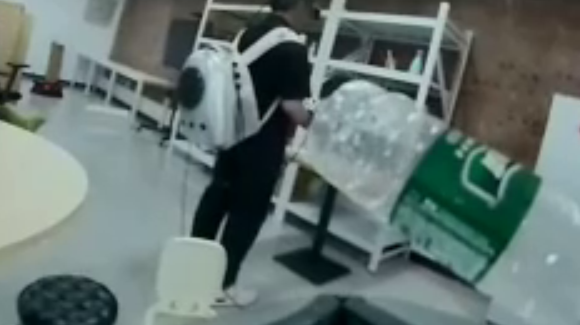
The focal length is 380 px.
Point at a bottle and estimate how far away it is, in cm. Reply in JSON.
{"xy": [468, 201], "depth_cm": 16.3}
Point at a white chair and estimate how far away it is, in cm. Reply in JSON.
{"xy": [186, 276], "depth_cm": 93.1}
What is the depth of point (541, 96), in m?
2.563
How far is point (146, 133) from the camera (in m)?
4.645
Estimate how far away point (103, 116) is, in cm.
481.9
